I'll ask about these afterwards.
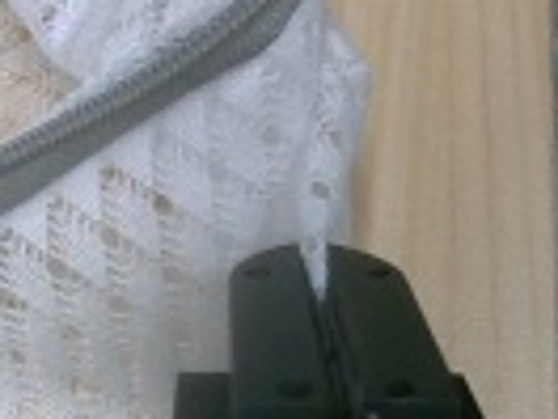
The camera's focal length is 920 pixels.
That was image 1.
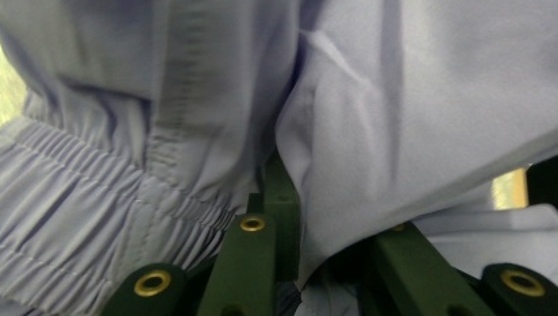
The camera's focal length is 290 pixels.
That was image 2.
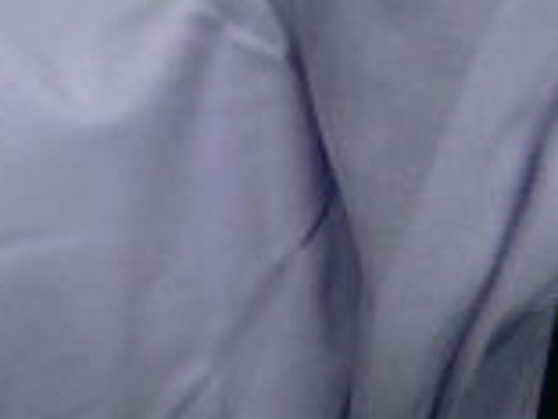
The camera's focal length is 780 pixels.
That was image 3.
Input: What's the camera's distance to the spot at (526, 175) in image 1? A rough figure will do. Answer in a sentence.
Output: The camera is separated from the spot at (526, 175) in image 1 by 0.14 m.
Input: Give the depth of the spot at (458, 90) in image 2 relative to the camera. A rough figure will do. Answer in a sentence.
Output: The estimated depth of the spot at (458, 90) in image 2 from the camera is 0.07 m.
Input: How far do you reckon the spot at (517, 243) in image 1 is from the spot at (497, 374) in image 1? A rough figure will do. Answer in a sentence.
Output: The direct distance between the spot at (517, 243) in image 1 and the spot at (497, 374) in image 1 works out to 0.02 m.
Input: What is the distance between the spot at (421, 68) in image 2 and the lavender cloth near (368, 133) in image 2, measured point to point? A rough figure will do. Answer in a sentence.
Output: The actual distance between the spot at (421, 68) in image 2 and the lavender cloth near (368, 133) in image 2 is close to 0.02 m.
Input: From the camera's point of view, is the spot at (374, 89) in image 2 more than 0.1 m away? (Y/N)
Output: N
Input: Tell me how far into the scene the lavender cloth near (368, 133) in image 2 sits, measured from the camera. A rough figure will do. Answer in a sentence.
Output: The distance between the camera and the lavender cloth near (368, 133) in image 2 comes out to 0.08 m.
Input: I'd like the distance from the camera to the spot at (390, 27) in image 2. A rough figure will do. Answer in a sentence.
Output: The camera sees the spot at (390, 27) in image 2 at a depth of 0.08 m.
